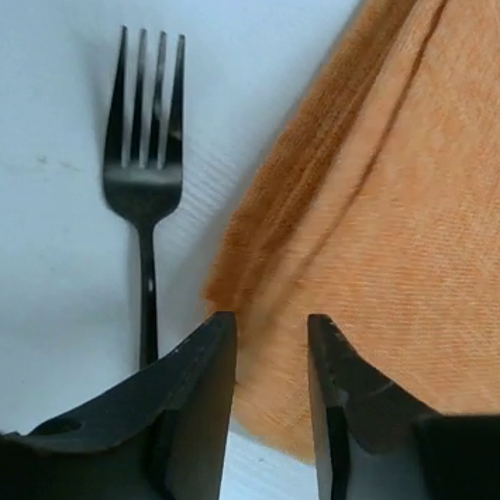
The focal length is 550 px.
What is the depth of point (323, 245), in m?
0.209
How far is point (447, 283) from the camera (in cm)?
23.0
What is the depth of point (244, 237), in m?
0.203
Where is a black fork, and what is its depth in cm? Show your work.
Pixel: (142, 178)
Opposite edges: (105, 197), (179, 198)
Span in pixels = sqrt((179 - 105)^2 + (198 - 197)^2) = 74 px
Real span ≈ 2.4 cm
Distance from the camera = focal length * real span / span in pixels = 550 * 2.4 / 74 = 17.8 cm
